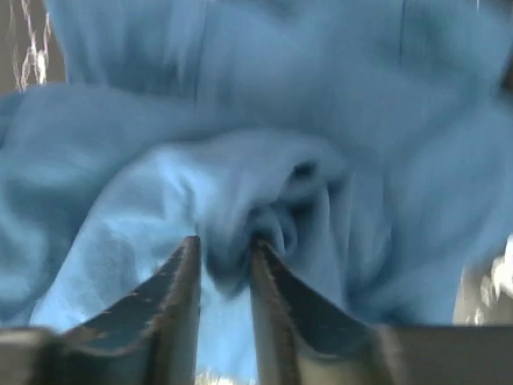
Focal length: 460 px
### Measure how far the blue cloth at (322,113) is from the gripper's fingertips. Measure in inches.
Looks like 3.9 inches.

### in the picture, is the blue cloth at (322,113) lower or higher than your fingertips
The blue cloth at (322,113) is higher in the picture.

